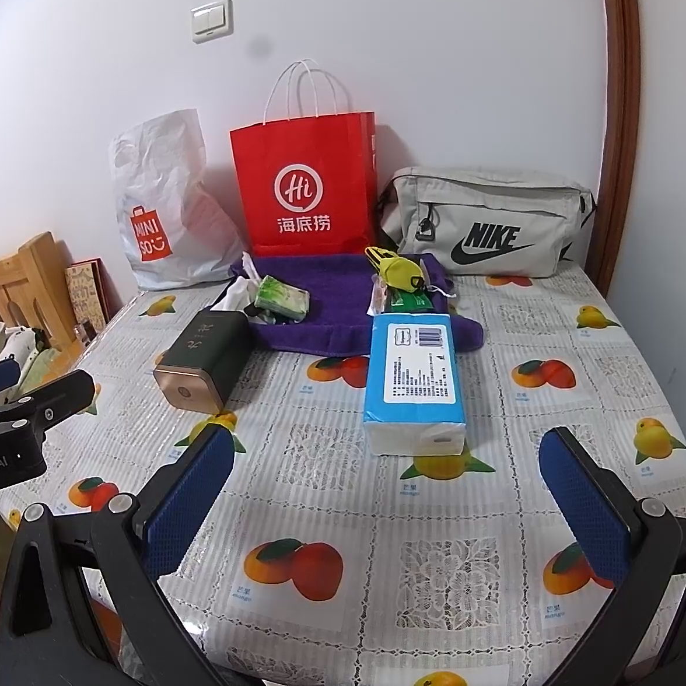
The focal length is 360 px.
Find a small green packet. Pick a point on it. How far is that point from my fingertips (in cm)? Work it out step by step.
Where the fingertips would meet: pixel (389, 422), depth ~ 12.9 cm
Small green packet: pixel (277, 297), depth ~ 47.9 cm
Forward = object depth - fingertip depth = 47.9 - 12.9 = 35.0 cm
Right of the fingertips ~ -15.1 cm
Down from the fingertips ~ -7.2 cm
Straight-line distance = sqrt(forward**2 + right**2 + down**2) = sqrt(35.0**2 + (-15.1)**2 + (-7.2)**2) = 38.8 cm
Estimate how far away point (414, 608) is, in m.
0.205
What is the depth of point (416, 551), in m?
0.247
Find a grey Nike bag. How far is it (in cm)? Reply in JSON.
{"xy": [482, 223], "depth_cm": 55.7}
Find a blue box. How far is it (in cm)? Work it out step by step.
Position in the image: (413, 408)
Opposite edges: (367, 384), (459, 384)
Apparent size = 459 - 367 = 92 px
True size ~ 8.5 cm
Depth = focal length * true size / apparent size = 360 * 8.5 / 92 = 33.3 cm
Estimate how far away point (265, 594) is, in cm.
21.3
